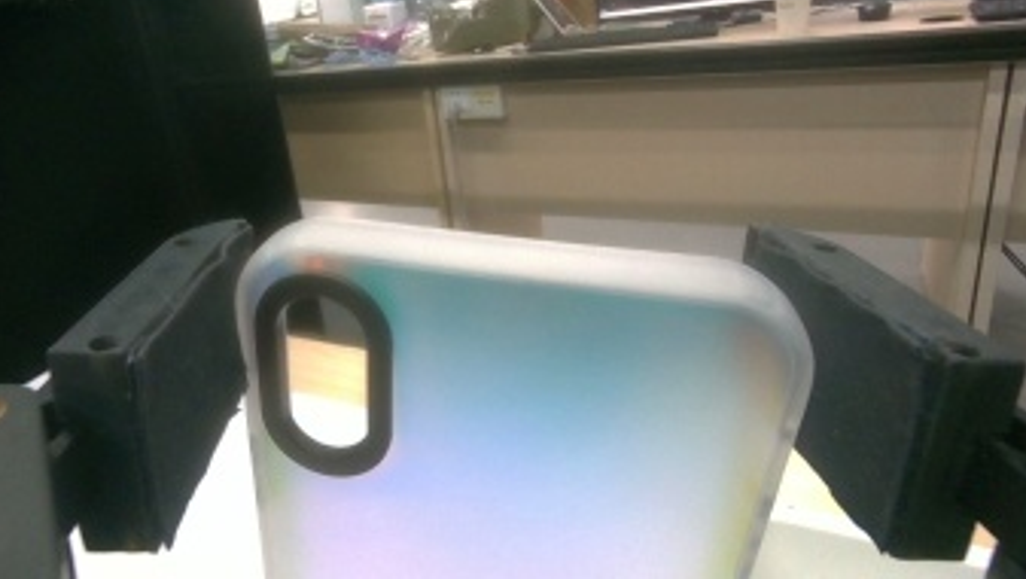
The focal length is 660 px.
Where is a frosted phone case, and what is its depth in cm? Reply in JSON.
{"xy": [592, 373], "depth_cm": 7.9}
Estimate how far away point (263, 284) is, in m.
0.084
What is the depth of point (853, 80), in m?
1.323
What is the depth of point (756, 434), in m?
0.078
